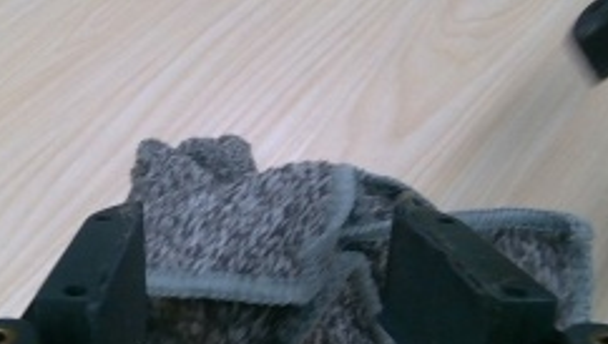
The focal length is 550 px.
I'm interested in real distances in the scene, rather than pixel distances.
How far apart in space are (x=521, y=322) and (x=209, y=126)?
0.664 ft

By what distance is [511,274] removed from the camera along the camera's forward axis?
0.270 ft

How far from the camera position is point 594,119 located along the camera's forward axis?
0.258 m

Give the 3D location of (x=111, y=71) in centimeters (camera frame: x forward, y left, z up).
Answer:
(28.8, 10.4, 5.5)

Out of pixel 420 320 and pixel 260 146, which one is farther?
pixel 260 146

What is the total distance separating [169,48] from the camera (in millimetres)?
298

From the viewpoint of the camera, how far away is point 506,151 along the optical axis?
24.7 centimetres

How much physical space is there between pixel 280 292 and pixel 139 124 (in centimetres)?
17.2

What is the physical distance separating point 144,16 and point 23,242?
160 millimetres

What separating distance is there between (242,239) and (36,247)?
0.438 ft

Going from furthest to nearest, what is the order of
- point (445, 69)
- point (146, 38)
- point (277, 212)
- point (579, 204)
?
point (146, 38) > point (445, 69) > point (579, 204) > point (277, 212)

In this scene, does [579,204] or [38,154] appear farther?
[38,154]

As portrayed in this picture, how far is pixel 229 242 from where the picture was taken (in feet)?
0.427

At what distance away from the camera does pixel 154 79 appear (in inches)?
11.14

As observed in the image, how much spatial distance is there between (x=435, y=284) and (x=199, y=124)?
0.623ft

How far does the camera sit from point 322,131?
0.840 feet

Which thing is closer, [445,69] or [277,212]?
[277,212]

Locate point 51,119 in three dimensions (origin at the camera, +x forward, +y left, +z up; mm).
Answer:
(266, 129, 28)

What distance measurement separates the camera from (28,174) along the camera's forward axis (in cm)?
24.3

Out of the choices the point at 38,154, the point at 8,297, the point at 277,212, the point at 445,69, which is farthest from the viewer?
the point at 445,69

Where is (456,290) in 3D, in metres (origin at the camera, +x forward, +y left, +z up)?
(0.084, -0.022, -0.018)

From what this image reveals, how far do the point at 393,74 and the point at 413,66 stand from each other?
1.1 cm

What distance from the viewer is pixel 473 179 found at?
0.237 meters
